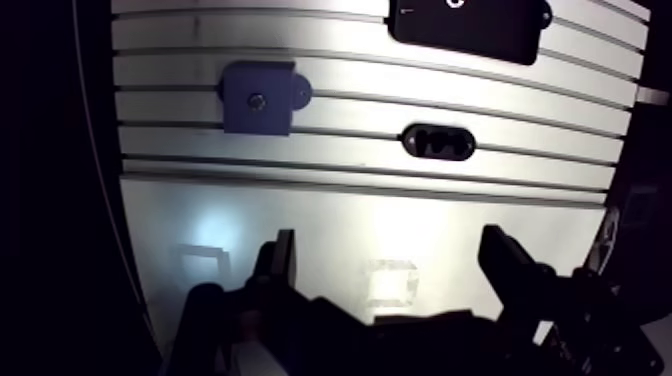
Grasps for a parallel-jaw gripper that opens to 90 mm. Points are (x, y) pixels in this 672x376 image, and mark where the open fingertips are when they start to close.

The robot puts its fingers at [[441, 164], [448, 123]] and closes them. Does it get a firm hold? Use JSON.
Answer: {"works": true}

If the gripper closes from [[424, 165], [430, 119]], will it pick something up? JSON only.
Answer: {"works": true}

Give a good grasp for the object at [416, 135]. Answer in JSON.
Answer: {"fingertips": [[438, 164], [442, 123]]}

